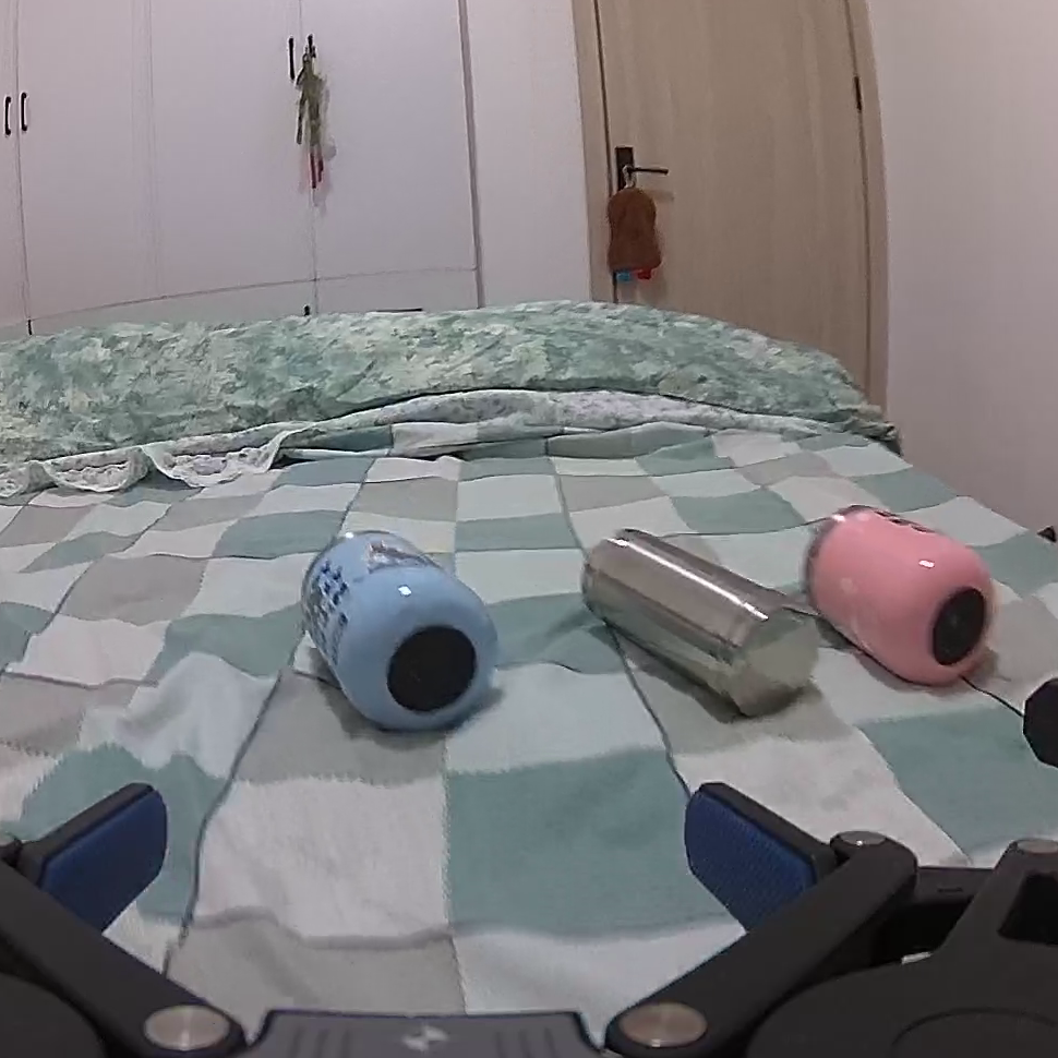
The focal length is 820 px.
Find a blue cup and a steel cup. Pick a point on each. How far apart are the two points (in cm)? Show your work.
Blue cup: at (397, 632), depth ≈ 36.1 cm
Steel cup: at (701, 620), depth ≈ 38.4 cm
Offset across the image ≈ 14.7 cm
Depth offset = 38.4 - 36.1 = 2.3 cm
Straight-line distance = √(offset across the image² + depth offset²) = √(14.7² + 2.3²) = 14.9 cm
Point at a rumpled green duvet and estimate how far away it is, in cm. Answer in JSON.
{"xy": [323, 386], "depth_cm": 95.4}
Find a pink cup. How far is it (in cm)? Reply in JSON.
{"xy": [899, 608], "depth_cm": 36.6}
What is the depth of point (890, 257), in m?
1.928
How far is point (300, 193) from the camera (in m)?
1.884
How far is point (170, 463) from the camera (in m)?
0.897
